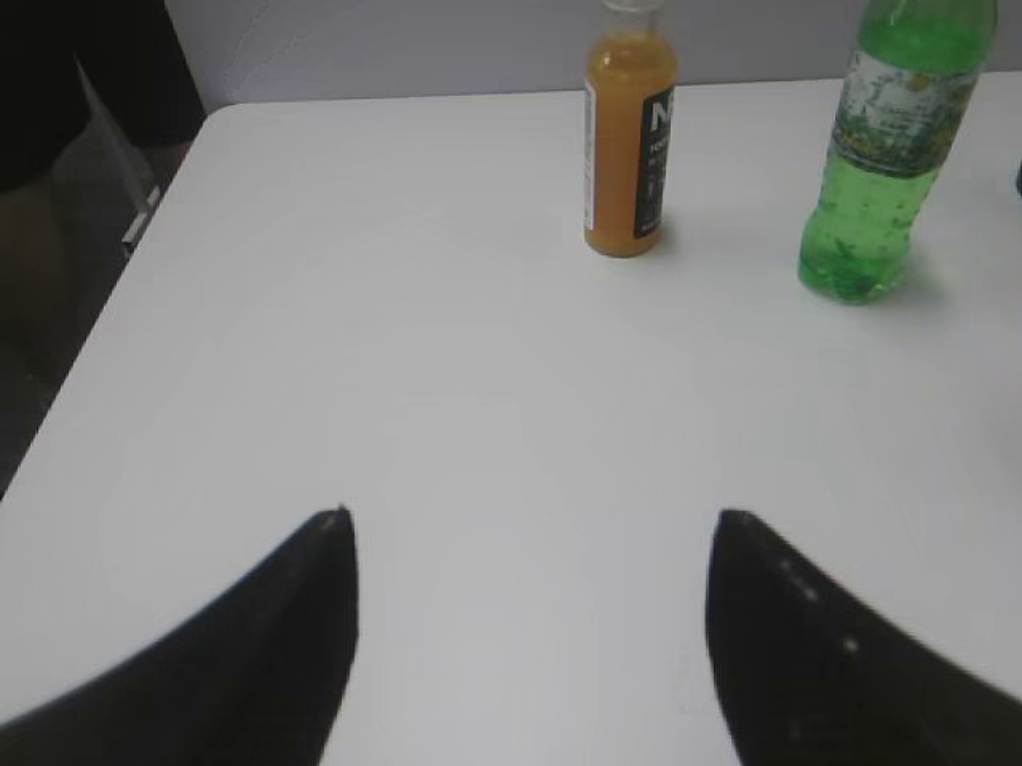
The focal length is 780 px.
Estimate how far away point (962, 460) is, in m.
0.391
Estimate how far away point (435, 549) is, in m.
0.359
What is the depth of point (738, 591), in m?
0.105
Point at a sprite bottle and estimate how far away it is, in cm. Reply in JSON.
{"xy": [917, 63], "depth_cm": 34.8}
